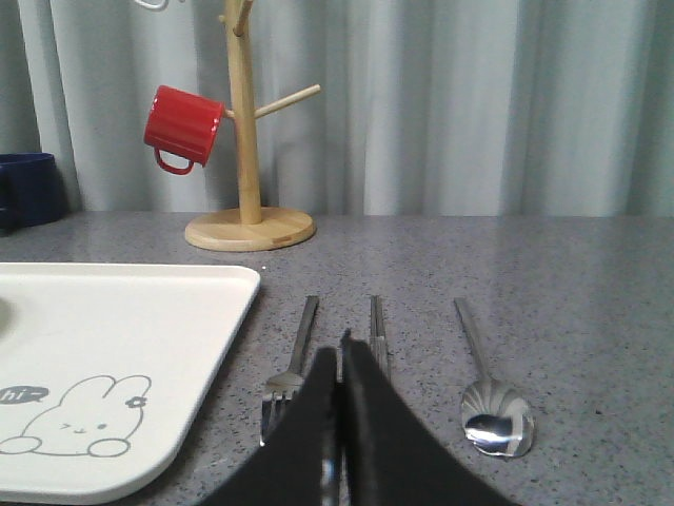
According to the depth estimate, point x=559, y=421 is 283 millimeters from the camera.
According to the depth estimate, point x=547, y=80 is 627 millimeters from the camera.
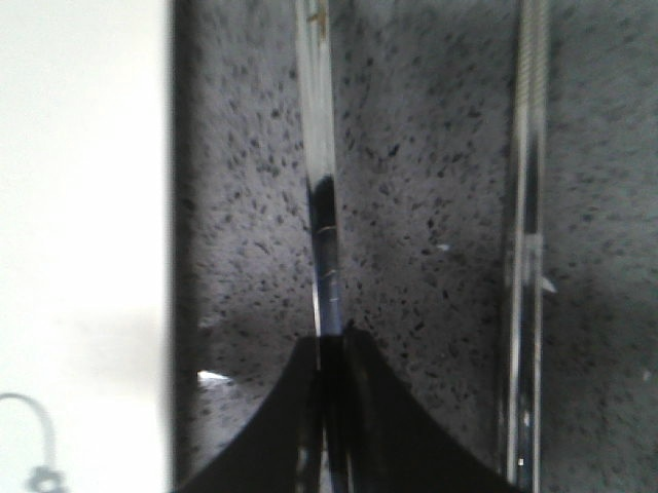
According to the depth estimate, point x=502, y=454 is 149 millimeters from the camera.
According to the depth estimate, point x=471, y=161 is 146 millimeters from the camera.
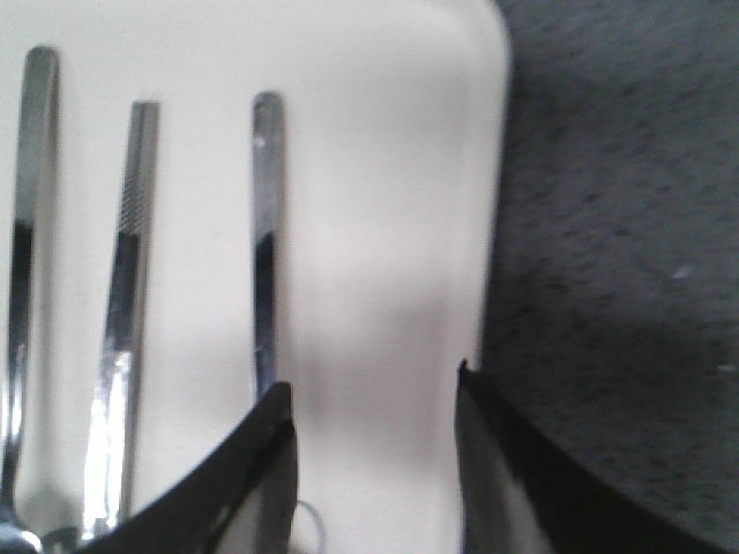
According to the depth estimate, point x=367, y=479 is 172 millimeters from the camera.
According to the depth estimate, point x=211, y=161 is 178 millimeters from the camera.
